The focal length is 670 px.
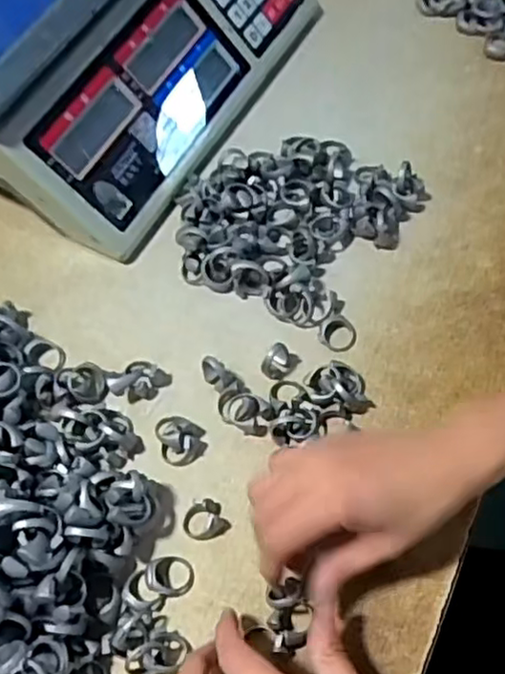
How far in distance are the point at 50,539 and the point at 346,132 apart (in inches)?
13.94

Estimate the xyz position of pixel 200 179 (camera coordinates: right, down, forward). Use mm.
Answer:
(-31, -104, 514)

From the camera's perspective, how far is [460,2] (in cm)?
58.7

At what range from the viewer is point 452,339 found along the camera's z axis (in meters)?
0.428

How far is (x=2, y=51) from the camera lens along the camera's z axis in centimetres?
46.2

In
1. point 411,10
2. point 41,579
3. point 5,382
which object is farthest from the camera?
point 411,10

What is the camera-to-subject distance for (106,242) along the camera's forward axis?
1.607 ft

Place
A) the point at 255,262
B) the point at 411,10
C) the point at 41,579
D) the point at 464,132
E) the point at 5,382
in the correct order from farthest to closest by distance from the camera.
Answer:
the point at 411,10 → the point at 464,132 → the point at 255,262 → the point at 5,382 → the point at 41,579

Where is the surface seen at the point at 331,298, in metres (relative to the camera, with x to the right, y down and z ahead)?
(0.055, -0.021, 0.444)

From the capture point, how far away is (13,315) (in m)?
0.469

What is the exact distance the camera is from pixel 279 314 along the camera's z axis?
17.72 inches

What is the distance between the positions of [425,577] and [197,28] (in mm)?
414

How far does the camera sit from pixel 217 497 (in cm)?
39.5

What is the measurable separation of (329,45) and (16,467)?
1.360ft

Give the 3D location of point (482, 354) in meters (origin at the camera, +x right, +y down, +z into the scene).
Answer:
(0.151, 0.013, 0.419)

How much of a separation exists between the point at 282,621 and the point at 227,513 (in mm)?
72

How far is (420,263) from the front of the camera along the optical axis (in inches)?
18.33

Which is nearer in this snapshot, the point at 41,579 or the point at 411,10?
the point at 41,579

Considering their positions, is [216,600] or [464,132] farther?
[464,132]

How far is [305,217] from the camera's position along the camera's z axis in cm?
49.0

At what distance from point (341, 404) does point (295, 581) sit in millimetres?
112

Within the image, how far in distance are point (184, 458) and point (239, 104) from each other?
0.908 ft
